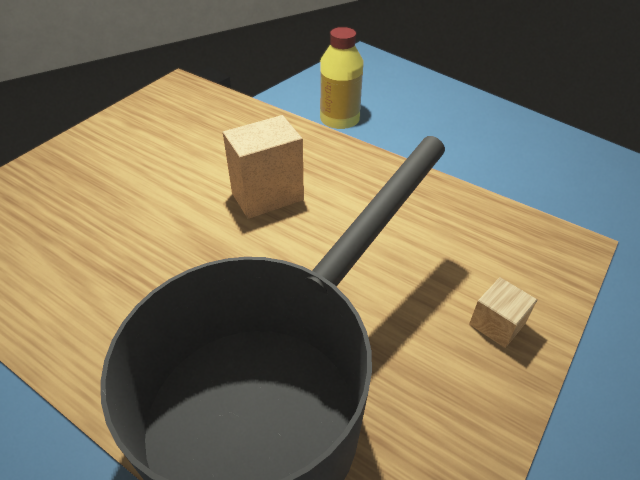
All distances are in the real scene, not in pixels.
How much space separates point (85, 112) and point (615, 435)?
96.18 inches

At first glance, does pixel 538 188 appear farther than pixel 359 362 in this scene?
Yes

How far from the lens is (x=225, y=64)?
2.656 metres

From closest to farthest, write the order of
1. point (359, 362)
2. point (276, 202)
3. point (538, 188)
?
point (359, 362) → point (276, 202) → point (538, 188)

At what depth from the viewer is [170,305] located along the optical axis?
1.259 feet

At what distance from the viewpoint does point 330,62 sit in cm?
61.8

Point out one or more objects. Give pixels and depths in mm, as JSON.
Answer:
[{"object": "box", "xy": [265, 165], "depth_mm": 515}, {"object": "bottle", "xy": [341, 80], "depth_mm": 625}]

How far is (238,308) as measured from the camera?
426mm

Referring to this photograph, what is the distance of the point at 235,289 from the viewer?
0.409 metres

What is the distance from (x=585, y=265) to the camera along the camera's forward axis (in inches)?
20.11

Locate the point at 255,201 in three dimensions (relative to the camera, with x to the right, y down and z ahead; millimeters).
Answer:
(-68, -40, 541)

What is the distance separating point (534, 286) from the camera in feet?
1.614

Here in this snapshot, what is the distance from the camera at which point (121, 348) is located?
1.131 ft

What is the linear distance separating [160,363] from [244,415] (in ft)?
0.253

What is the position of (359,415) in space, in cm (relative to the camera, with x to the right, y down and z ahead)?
(2.3, 10.3, 30.2)

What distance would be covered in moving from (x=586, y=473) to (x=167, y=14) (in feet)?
9.456

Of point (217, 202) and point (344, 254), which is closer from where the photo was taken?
point (344, 254)

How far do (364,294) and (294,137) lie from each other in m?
0.170
